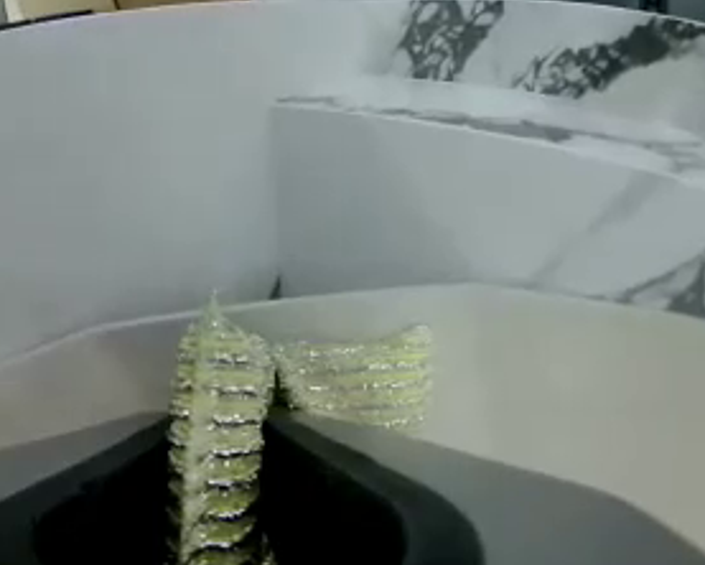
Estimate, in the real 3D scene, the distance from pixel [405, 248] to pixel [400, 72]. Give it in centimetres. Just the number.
10.7
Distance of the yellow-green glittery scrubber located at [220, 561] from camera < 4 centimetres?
no
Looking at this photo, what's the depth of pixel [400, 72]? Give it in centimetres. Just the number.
19.0
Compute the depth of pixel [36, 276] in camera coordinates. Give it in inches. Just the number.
3.3
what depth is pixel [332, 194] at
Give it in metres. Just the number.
0.149
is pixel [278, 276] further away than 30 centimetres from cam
no
